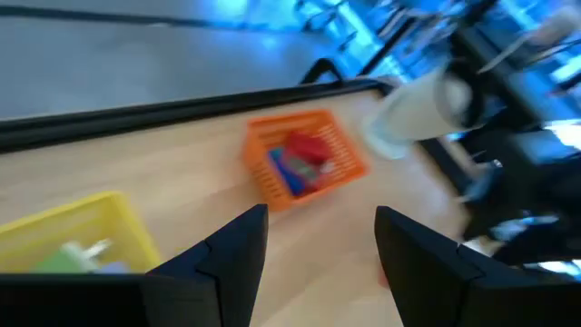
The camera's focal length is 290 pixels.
Getting the TCP in line with the yellow tray seen at 97,218 takes 16 cm to the left and 6 cm down.
Distance from the claw tips to the orange tray seen at 269,128 is estimated at 28 cm.
The fingertips would draw even with the yellow tray seen at 97,218 after a forward move of 10 cm.
